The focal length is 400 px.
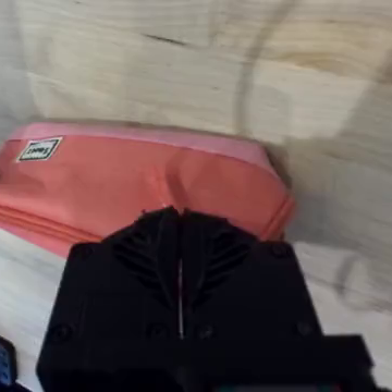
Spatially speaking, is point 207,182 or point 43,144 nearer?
point 207,182

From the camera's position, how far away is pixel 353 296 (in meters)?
0.270

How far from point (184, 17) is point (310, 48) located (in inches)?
3.08

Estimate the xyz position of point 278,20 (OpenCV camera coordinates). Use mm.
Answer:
(45, -98, 222)

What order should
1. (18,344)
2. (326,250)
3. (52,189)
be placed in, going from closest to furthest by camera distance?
(52,189) → (326,250) → (18,344)

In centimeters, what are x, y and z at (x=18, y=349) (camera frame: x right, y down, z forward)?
(-21.4, 18.6, 47.4)

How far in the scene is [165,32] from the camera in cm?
25.0

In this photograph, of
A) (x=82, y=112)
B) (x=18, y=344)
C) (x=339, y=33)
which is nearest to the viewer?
(x=339, y=33)

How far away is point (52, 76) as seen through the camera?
0.298 meters

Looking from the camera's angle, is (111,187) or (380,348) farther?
(380,348)

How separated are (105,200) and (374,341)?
0.665 feet

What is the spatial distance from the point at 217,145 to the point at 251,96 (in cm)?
3.6

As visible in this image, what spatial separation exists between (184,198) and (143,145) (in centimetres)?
5.1

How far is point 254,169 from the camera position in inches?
9.19

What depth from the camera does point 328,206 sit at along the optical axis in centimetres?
25.3

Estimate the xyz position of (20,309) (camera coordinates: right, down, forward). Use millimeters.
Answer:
(-197, 128, 440)

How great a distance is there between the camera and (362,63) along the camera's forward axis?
21.5 cm

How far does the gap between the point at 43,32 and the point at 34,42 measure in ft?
0.039

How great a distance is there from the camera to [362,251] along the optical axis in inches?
10.05

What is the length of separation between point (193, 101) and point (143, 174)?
2.49 inches

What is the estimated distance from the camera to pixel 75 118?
0.305m

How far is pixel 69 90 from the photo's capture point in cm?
29.7
